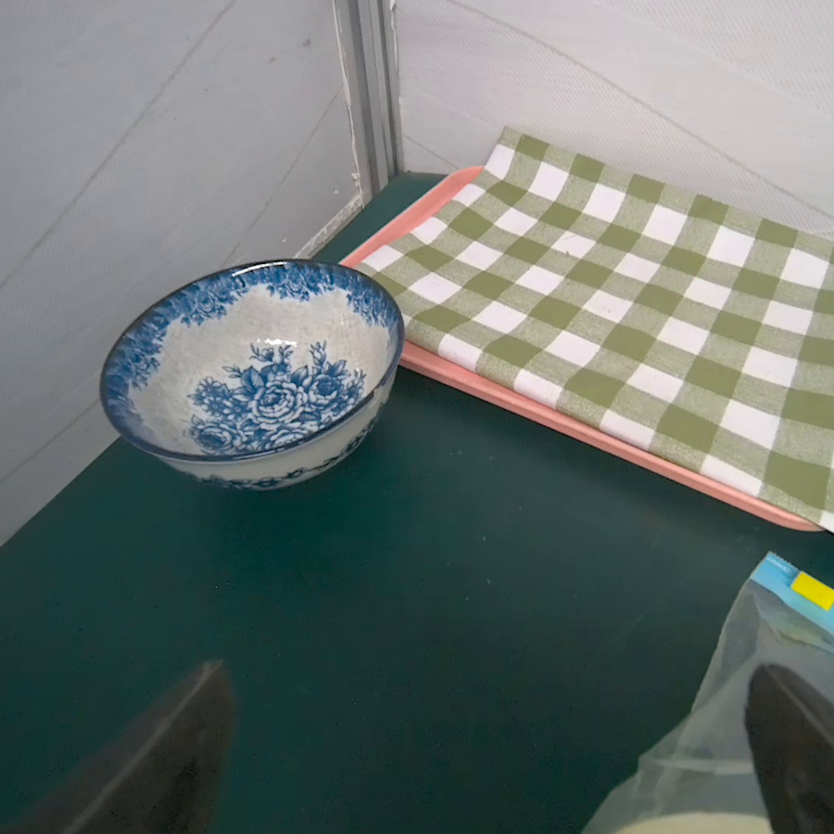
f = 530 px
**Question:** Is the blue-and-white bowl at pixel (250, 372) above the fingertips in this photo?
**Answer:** Yes.

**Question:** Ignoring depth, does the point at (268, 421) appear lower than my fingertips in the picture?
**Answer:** No.

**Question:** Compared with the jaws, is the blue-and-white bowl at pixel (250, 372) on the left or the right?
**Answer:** Left.

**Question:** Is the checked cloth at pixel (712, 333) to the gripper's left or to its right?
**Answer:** Right.

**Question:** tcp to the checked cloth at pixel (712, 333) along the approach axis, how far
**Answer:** 0.223 m.

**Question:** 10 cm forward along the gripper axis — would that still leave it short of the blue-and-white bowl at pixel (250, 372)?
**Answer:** Yes.

